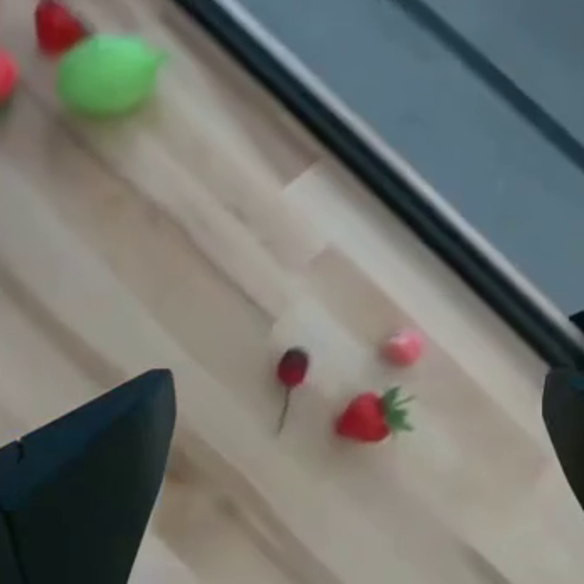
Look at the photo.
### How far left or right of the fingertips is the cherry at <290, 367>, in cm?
left 3.3

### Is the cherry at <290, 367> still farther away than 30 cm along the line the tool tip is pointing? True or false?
false

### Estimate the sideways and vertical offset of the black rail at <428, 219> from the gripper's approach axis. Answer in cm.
right 6.7, down 3.4

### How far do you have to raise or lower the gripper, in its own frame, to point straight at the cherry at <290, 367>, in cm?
down 11.0

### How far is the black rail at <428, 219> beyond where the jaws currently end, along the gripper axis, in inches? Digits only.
12.5

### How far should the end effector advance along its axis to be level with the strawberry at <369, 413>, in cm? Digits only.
20.5

